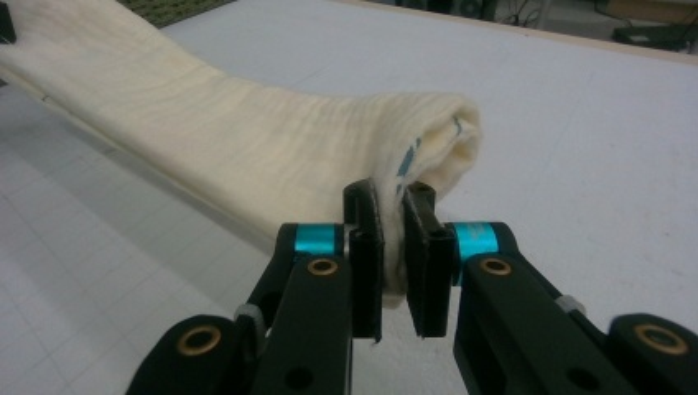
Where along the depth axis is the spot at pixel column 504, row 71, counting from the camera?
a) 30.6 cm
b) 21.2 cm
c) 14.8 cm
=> a) 30.6 cm
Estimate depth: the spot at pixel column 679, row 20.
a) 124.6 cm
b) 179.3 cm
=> b) 179.3 cm
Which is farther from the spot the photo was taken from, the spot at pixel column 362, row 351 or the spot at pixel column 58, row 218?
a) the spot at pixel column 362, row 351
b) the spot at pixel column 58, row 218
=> b) the spot at pixel column 58, row 218
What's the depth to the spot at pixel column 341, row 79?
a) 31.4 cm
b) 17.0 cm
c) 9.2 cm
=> a) 31.4 cm
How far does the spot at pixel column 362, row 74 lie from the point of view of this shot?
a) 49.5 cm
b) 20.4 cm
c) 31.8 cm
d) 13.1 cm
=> c) 31.8 cm
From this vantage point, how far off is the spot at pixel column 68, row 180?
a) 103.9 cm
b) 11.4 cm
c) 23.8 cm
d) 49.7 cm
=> c) 23.8 cm
